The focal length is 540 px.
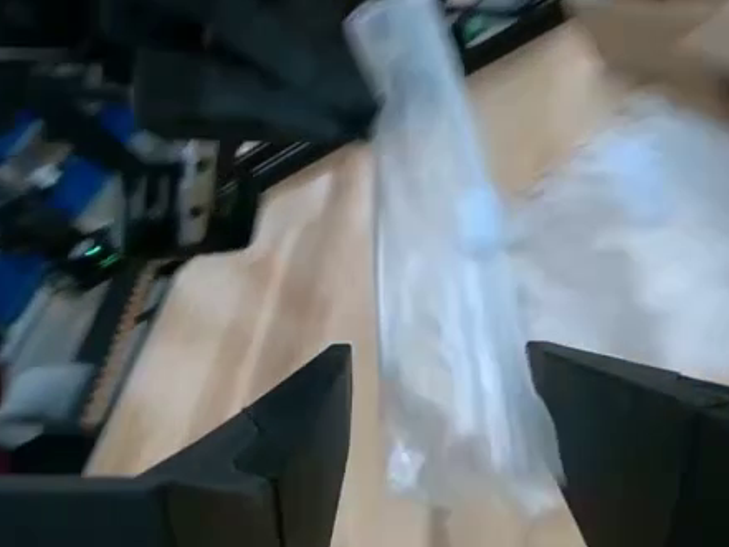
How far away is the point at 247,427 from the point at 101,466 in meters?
0.471

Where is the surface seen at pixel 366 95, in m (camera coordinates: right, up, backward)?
(0.001, 0.044, -0.131)

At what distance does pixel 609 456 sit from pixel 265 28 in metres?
0.124

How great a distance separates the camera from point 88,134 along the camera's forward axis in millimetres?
571

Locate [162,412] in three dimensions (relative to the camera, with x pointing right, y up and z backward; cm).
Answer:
(-16.7, -11.6, -45.3)

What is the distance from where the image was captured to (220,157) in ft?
0.666

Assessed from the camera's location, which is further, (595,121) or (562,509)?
(595,121)

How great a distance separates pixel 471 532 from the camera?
8.83 inches

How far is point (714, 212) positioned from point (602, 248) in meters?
0.051

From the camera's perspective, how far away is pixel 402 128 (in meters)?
0.136

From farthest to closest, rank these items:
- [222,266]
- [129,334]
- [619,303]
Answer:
[129,334], [222,266], [619,303]

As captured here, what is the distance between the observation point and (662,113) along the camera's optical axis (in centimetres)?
28.9

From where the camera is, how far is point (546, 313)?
0.263 meters

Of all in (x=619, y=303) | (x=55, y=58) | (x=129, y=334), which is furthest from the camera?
(x=129, y=334)

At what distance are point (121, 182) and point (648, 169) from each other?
0.815 ft

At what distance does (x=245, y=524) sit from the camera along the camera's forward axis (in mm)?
50

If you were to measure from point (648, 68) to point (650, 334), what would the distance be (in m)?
0.174

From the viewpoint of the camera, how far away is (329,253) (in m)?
0.430

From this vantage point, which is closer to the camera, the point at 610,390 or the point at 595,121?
the point at 610,390

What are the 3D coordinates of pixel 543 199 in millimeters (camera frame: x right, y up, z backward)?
(106, 44, -311)

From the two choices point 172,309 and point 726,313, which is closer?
point 726,313

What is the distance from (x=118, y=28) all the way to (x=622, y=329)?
22.3 cm

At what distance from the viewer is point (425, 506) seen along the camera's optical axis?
0.245 meters
